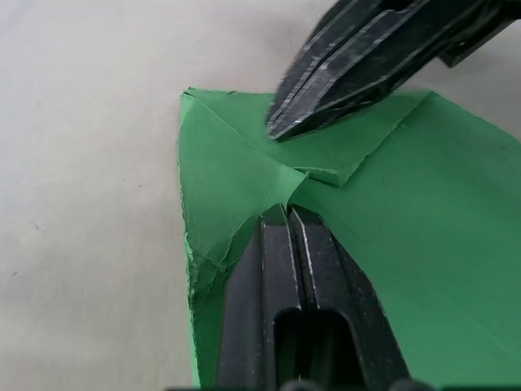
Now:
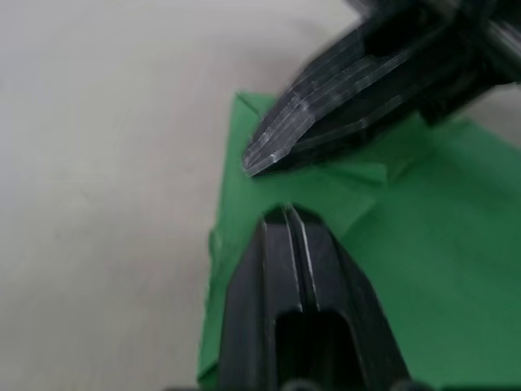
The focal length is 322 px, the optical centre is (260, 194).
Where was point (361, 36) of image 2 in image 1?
moved
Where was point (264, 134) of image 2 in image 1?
moved
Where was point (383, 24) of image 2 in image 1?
moved
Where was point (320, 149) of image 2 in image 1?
moved
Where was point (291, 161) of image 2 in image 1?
moved
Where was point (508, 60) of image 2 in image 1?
moved
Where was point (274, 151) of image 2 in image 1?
moved
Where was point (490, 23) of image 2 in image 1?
out of view
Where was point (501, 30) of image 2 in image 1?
out of view
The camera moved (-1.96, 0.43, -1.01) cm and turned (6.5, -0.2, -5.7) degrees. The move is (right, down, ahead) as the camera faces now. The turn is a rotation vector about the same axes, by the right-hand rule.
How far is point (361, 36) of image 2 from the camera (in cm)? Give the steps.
Match in image 1: it moved, so can't triangulate
Estimated depth ≈ 9.4 cm
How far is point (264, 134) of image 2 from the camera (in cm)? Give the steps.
Match in image 1: it moved, so can't triangulate
Estimated depth ≈ 10.4 cm
